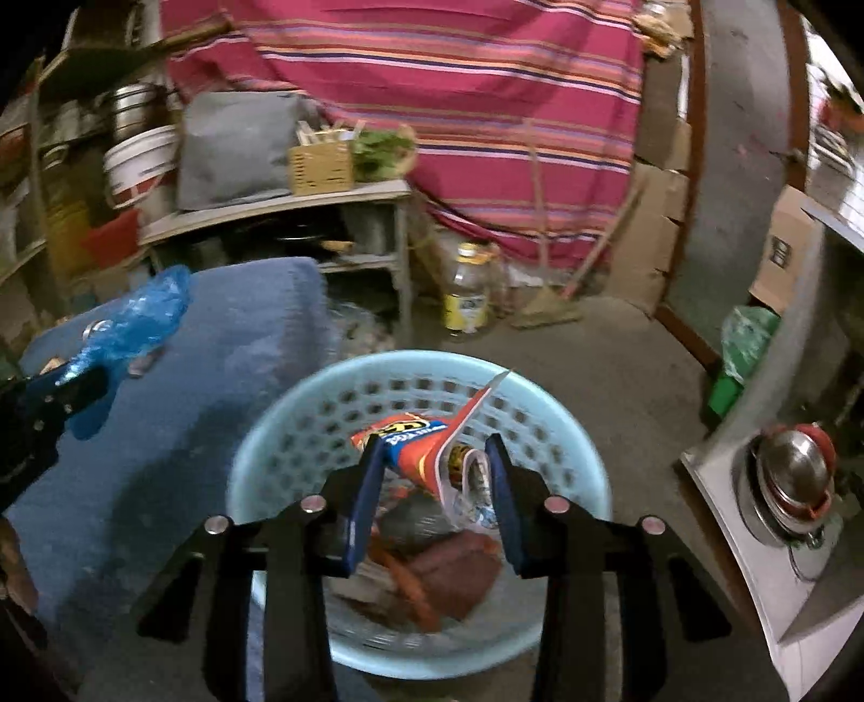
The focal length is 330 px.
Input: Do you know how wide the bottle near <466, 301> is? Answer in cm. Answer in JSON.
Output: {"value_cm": 14.3}
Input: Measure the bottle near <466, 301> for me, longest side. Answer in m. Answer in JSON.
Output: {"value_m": 0.312}
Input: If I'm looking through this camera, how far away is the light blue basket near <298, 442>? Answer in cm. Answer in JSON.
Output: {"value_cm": 24.6}
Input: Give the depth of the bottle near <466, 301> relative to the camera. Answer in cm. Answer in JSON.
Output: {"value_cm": 105.8}
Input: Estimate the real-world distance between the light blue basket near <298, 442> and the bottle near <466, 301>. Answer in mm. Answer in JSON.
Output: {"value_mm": 875}
